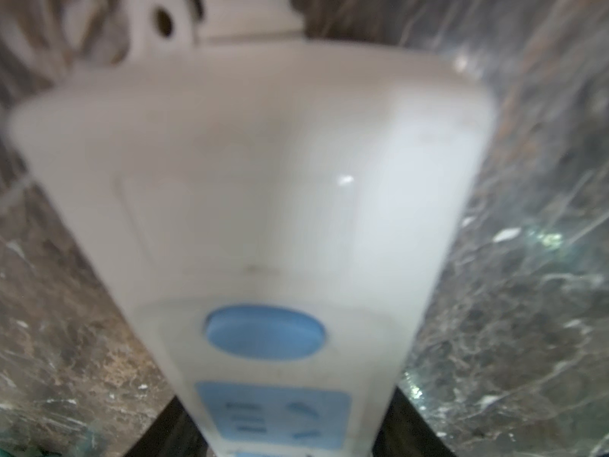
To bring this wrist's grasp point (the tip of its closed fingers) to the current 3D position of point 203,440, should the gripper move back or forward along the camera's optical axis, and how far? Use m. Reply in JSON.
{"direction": "back", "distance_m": 0.018}

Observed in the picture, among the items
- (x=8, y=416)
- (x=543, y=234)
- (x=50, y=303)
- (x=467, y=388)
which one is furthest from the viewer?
(x=8, y=416)

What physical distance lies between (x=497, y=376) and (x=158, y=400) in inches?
6.28

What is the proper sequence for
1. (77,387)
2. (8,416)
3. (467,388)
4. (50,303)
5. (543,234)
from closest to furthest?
(543,234) < (50,303) < (467,388) < (77,387) < (8,416)

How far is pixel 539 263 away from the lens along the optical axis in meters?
0.070

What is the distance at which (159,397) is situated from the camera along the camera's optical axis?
132 mm

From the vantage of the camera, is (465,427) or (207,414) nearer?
(207,414)

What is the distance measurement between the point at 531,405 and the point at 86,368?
0.201m

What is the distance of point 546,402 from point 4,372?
0.846ft

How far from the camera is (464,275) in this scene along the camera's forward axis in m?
0.073

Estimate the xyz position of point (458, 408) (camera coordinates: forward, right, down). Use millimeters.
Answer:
(121, 70, 77)

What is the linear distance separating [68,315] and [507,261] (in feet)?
0.481

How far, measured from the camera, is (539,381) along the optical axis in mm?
104

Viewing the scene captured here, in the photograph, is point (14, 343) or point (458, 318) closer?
point (458, 318)

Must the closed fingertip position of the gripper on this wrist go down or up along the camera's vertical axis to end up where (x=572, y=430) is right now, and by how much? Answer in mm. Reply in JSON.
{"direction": "down", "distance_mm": 40}

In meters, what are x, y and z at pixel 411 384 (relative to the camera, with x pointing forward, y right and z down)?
(0.111, 0.045, 0.061)

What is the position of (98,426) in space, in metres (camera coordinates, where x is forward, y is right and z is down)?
(0.165, -0.138, 0.124)

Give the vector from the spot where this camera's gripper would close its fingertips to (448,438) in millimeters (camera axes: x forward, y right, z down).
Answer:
(47, 83, 56)

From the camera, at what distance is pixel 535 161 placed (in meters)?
0.054

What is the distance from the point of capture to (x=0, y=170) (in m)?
0.058

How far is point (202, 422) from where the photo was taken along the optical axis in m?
0.069

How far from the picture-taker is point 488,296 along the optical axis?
0.255ft

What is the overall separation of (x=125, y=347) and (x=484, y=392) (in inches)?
5.95

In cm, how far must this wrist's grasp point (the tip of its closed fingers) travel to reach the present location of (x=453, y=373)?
6.4

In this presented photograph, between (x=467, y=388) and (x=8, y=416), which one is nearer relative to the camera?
(x=467, y=388)

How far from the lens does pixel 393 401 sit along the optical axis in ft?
0.232

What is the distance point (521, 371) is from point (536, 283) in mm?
48
